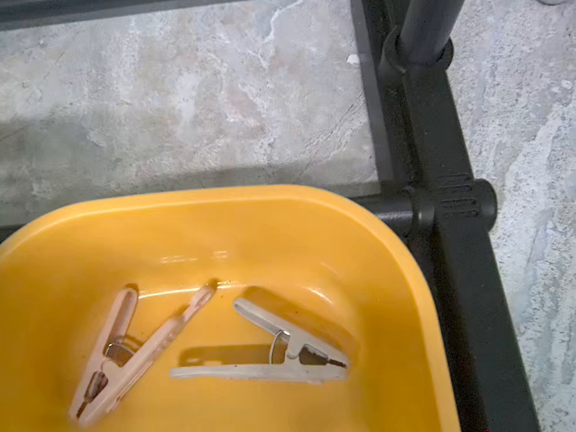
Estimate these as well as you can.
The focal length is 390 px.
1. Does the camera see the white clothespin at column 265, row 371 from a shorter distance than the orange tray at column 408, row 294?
No
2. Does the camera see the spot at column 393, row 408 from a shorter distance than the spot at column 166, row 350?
Yes
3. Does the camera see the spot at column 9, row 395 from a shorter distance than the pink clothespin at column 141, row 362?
Yes
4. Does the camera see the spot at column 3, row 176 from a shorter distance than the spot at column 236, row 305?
No
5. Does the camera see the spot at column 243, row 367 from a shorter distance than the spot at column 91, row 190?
Yes
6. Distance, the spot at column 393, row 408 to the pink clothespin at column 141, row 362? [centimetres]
11.0
